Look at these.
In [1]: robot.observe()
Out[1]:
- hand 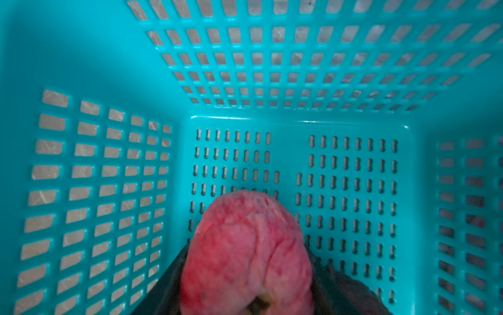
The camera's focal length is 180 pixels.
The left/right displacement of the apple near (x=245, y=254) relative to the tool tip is 0.1 cm to the left.
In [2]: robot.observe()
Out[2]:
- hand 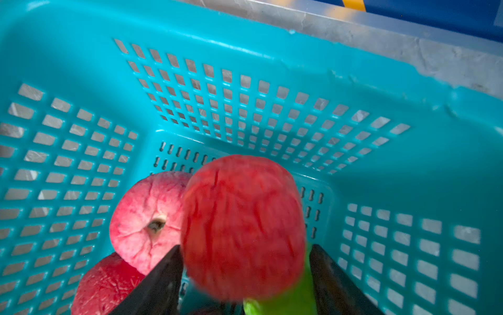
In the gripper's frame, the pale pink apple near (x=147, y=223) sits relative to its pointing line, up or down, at 0.3 cm up.
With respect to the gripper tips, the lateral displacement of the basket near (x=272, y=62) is 1.1 cm to the right.
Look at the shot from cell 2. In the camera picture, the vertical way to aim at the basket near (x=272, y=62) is up.
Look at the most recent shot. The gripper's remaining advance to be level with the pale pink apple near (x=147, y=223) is 1.7 cm.
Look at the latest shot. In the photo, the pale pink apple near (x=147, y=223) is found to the left of the gripper.
